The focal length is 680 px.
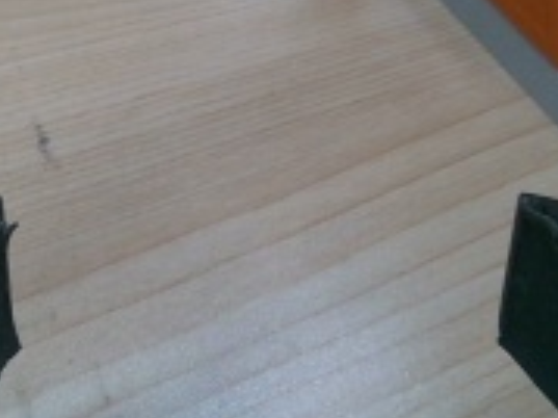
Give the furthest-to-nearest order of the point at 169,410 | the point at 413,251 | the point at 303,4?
the point at 303,4 > the point at 413,251 > the point at 169,410

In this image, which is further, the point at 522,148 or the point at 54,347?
the point at 522,148

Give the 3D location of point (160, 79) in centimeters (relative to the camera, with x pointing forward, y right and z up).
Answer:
(18.7, -3.4, 3.6)

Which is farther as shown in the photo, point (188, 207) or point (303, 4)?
point (303, 4)

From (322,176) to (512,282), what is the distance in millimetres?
77

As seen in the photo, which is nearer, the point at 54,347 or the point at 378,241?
the point at 54,347

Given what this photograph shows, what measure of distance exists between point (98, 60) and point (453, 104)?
0.099m

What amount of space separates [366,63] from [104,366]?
0.111m

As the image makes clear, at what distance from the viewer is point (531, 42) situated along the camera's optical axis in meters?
0.186

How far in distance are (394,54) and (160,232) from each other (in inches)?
3.42

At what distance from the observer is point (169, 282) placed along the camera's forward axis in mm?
156

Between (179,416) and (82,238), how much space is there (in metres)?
0.049

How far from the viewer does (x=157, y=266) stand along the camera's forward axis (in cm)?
15.7

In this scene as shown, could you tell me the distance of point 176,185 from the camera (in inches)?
6.67

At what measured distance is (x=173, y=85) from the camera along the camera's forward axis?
186 millimetres

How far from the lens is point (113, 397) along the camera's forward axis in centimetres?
14.1

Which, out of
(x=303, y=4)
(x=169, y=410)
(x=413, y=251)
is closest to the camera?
(x=169, y=410)

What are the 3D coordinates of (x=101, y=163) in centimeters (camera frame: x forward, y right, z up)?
(17.1, -4.6, 1.2)

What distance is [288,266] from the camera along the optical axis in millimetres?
160

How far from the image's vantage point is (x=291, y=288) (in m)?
0.158

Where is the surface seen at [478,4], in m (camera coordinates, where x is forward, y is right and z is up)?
(0.199, 0.055, 0.058)

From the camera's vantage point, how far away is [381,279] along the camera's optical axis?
161 mm

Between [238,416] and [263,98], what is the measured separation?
8.6 centimetres
